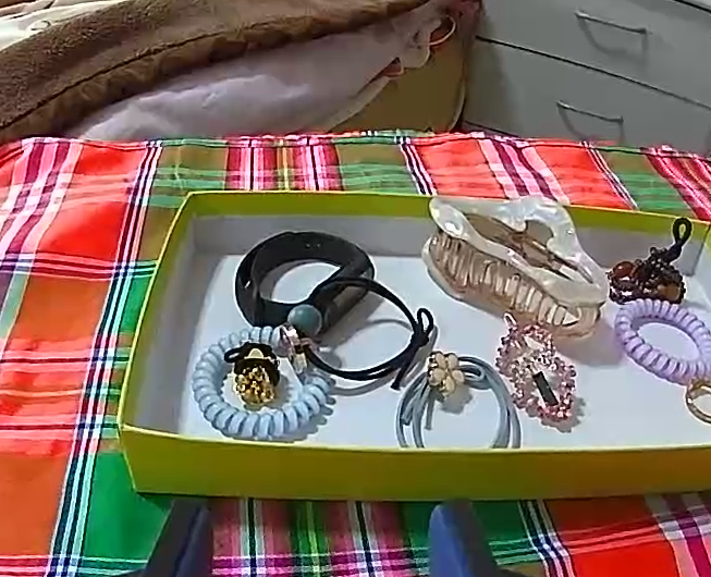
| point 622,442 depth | 25 centimetres. |
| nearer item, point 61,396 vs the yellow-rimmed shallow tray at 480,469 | The yellow-rimmed shallow tray at 480,469. |
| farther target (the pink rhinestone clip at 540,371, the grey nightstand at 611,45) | The grey nightstand. |
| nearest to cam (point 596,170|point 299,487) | Point 299,487. |
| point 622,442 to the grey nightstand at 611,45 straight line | 79 centimetres. |
